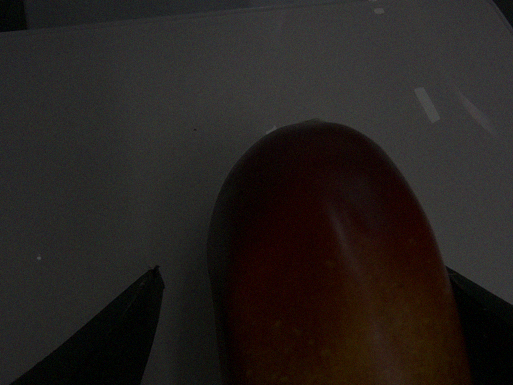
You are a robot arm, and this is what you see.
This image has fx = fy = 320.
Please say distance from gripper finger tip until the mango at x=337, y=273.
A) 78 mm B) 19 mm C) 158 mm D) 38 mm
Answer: D) 38 mm
